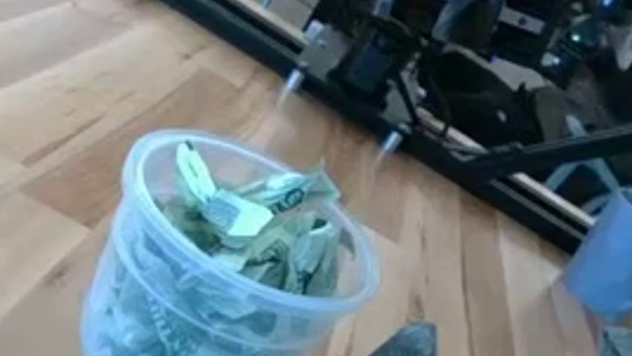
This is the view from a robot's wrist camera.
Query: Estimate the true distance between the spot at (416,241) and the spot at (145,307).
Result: 34.7 centimeters
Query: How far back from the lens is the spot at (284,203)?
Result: 31.1 centimeters
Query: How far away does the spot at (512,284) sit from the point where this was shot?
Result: 61.2 centimeters
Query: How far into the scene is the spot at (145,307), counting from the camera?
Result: 26.3 centimeters
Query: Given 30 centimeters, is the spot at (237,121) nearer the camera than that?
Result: No
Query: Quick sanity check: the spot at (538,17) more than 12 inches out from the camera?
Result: Yes
